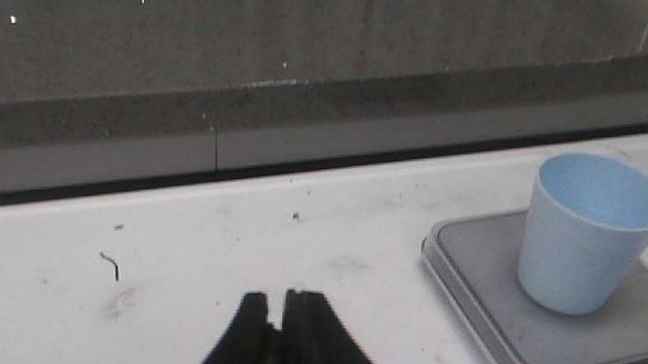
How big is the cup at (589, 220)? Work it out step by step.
True size ≈ 10.3 cm
Edges: (546, 307), (619, 161)
Size in the image = √((619 - 546)² + (307 - 161)²) = 163 px
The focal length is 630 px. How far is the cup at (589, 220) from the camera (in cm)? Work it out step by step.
Depth = focal length · true size / size in the image = 630 · 10.3 / 163 = 39.8 cm
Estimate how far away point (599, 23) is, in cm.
65.6
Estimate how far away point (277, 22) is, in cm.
61.2
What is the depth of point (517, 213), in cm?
49.2
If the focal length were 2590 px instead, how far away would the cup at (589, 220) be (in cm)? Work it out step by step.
Depth = focal length · true size / size in the image = 2590 · 10.3 / 163 = 163.7 cm
